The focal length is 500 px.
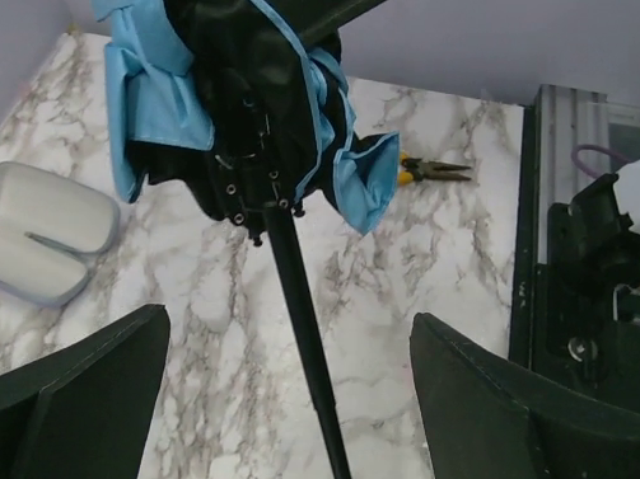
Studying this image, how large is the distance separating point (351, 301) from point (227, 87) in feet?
1.488

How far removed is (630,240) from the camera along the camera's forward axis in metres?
0.451

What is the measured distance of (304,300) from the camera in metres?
0.184

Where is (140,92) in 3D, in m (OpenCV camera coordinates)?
(-0.047, -0.039, 0.131)

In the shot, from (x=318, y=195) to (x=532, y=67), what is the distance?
1.191 feet

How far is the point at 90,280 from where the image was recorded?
57.3 centimetres

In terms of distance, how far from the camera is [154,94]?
130mm

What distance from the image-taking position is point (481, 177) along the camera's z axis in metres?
0.661

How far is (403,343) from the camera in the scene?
54.2 centimetres

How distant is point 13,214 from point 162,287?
0.218m

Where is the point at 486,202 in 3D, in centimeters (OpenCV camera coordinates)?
(21.1, -4.6, 64.0)

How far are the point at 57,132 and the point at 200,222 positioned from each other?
263 mm

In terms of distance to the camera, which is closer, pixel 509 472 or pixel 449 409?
pixel 509 472

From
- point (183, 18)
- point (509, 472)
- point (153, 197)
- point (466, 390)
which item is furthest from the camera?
point (153, 197)

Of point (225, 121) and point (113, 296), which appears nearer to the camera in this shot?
point (225, 121)

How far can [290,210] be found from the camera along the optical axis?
0.160 m

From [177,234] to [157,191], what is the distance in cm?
7.4

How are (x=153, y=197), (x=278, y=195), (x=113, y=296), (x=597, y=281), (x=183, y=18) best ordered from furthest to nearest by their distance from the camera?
(x=153, y=197), (x=113, y=296), (x=597, y=281), (x=278, y=195), (x=183, y=18)

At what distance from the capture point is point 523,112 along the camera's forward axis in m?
0.723

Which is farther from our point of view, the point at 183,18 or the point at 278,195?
the point at 278,195

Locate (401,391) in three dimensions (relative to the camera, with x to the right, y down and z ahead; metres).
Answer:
(0.085, 0.159, 0.515)

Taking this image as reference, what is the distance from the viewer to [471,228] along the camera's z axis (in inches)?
24.43

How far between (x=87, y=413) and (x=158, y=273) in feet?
1.663
